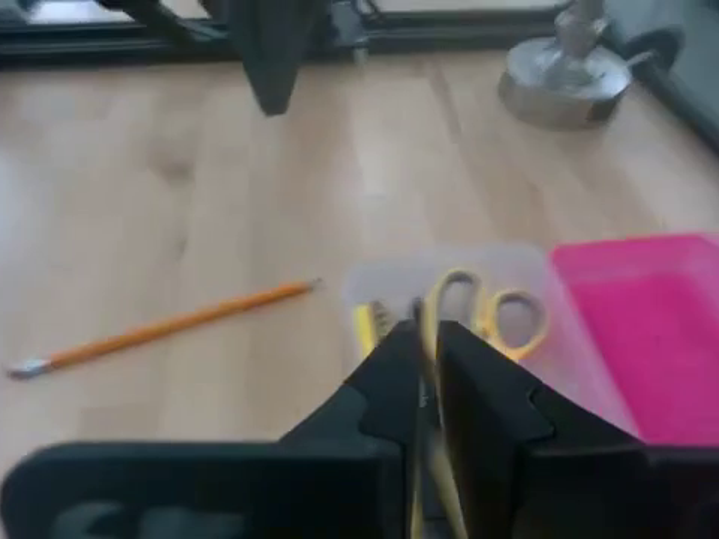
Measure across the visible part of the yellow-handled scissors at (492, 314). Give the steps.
Real size: about 7.8 cm
Edges: (423, 311), (547, 318)
Size in the image = sqrt((547 - 423)^2 + (318 - 311)^2) = 124 px
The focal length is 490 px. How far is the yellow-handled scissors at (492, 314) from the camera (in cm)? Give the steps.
Distance from the camera = focal length * real size / size in the image = 490 * 7.8 / 124 = 30.8 cm
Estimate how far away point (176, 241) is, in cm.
36.4
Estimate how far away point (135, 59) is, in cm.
53.9
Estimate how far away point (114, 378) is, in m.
0.288
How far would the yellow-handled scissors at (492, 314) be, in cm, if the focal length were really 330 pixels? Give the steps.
Distance from the camera = focal length * real size / size in the image = 330 * 7.8 / 124 = 20.8 cm
